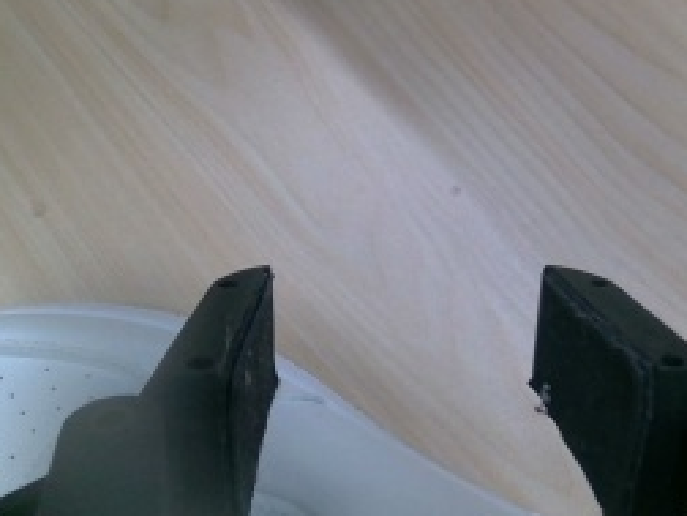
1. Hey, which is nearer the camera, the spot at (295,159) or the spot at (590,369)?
The spot at (590,369)
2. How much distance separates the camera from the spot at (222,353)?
7.5 cm
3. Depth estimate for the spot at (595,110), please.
22.7 cm
